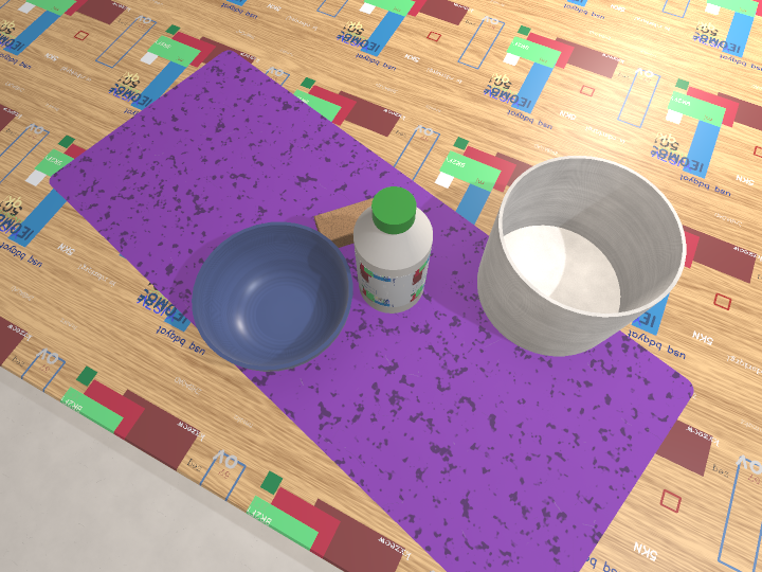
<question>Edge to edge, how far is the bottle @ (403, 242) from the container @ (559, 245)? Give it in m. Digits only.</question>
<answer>0.045</answer>
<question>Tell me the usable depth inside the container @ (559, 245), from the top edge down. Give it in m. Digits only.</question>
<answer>0.097</answer>
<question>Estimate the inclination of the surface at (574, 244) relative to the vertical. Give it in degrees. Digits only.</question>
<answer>90</answer>
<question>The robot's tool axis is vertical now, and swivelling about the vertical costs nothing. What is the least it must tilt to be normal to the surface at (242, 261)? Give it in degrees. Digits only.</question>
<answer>61</answer>
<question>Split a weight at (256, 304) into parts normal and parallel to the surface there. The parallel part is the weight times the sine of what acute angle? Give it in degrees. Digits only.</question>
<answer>7</answer>
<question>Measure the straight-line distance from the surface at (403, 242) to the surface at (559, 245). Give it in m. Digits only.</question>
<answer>0.186</answer>
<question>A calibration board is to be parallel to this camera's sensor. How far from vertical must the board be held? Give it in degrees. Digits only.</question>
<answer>66</answer>
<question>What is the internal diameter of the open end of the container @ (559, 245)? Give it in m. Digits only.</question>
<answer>0.126</answer>
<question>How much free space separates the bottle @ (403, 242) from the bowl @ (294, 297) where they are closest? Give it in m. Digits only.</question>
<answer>0.006</answer>
